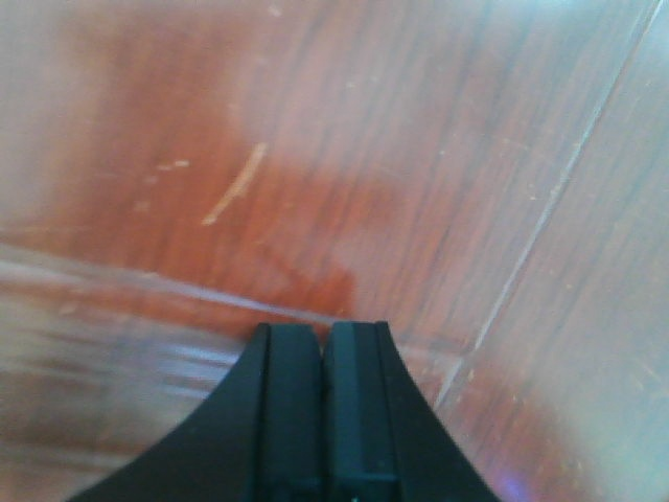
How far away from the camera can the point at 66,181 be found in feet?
0.33

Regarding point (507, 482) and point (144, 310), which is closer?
point (144, 310)

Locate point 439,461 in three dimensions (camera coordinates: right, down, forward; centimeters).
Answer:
(1.6, 3.2, 7.1)

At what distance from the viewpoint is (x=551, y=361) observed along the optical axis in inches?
5.45

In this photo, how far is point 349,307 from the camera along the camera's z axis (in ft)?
0.40

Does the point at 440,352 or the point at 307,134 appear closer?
the point at 307,134

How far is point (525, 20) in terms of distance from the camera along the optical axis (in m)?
0.11

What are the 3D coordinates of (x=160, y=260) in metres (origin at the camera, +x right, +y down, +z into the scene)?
(-0.034, 0.007, 0.110)

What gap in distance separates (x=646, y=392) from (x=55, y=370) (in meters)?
0.15

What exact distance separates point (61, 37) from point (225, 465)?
76mm

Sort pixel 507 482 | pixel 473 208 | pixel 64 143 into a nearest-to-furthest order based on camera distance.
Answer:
pixel 64 143 → pixel 473 208 → pixel 507 482

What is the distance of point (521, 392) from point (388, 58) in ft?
0.31

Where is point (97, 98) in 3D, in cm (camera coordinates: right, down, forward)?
(-4.1, -2.4, 9.7)

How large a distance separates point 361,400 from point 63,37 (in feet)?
0.27

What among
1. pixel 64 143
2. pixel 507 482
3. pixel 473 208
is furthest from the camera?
pixel 507 482

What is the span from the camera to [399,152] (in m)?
0.11

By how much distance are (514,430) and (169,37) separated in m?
0.13

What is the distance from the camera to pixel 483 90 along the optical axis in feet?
0.36

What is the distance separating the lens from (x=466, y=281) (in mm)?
127

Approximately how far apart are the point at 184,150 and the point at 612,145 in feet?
0.31

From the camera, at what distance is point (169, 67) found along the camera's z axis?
9.7 centimetres

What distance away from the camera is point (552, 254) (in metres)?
0.13
